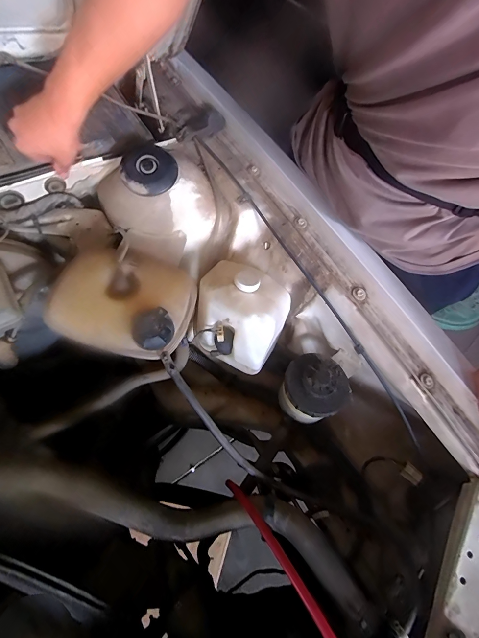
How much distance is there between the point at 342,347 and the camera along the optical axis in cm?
56.2

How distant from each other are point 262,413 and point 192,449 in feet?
2.040

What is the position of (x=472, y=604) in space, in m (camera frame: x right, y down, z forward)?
(0.277, 0.339, 0.373)

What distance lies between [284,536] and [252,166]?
0.629m

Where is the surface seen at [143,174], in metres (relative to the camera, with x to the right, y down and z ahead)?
(-0.163, -0.247, 0.530)

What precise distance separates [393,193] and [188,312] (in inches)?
13.39

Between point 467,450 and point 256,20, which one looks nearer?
point 467,450

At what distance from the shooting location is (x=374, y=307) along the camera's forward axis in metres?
0.510

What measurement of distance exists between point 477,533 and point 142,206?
2.258ft

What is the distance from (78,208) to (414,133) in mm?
559

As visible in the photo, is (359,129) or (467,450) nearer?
(359,129)

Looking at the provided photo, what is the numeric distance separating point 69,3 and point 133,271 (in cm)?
40.1

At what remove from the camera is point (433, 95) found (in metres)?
0.272

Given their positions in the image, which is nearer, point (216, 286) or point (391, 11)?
point (391, 11)

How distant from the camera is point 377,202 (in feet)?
1.441

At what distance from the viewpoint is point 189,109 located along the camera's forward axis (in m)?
0.684

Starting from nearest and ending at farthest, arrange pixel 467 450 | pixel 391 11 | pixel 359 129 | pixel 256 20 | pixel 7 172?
pixel 391 11, pixel 359 129, pixel 467 450, pixel 7 172, pixel 256 20

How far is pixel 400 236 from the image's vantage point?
1.462 ft

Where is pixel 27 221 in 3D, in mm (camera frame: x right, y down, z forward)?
(-385, -177, 567)

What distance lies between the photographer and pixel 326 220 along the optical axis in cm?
54.3

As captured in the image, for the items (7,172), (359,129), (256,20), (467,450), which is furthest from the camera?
(256,20)

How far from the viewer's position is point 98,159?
56.8 centimetres

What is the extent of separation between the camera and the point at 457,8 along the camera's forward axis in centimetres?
20.3
